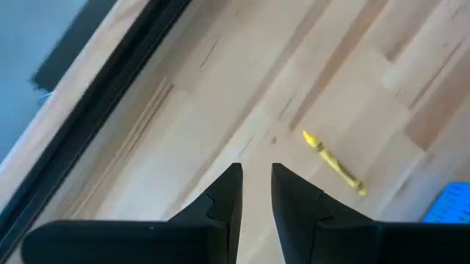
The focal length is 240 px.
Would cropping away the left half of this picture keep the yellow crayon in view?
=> Yes.
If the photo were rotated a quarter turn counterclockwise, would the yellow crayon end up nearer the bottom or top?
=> Top.
